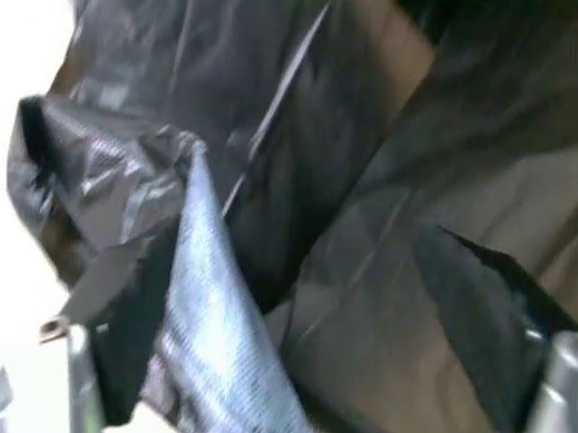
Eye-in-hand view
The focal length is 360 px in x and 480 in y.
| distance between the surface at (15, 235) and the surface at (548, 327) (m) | 0.273 |
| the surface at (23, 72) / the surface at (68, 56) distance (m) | 0.028 |
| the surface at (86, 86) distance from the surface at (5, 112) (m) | 0.049 |
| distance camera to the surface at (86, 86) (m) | 0.236 |
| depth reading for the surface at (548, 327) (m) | 0.082 |
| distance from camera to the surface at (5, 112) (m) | 0.210 |
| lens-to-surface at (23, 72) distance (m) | 0.213 |
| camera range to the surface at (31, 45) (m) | 0.214 |
